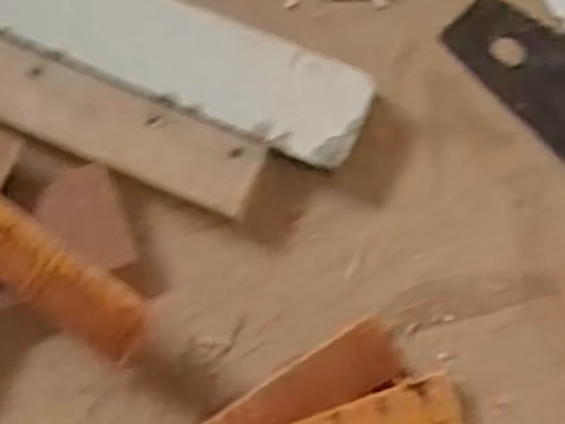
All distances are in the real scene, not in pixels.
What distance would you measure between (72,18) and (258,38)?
0.316 feet

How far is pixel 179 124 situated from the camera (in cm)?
45.9

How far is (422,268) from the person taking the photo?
0.458 metres

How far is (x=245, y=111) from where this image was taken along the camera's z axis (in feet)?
1.507

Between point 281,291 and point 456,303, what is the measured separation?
0.085 metres

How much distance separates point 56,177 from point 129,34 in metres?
0.083

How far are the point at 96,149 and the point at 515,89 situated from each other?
0.212m

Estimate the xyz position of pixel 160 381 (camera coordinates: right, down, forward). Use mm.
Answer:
(-60, 83, 453)

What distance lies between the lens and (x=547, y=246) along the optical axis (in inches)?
18.03

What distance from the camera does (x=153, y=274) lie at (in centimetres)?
46.5

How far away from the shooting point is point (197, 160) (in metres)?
0.453

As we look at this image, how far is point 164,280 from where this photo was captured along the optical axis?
1.528 feet

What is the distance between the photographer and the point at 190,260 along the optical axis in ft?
1.540

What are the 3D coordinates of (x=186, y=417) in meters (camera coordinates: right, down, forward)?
(-0.048, 0.101, 0.453)

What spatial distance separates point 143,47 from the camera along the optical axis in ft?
1.543

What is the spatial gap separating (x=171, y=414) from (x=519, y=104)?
0.761 ft

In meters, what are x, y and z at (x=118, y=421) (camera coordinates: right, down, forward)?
(-0.080, 0.102, 0.446)

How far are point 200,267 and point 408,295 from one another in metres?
0.104
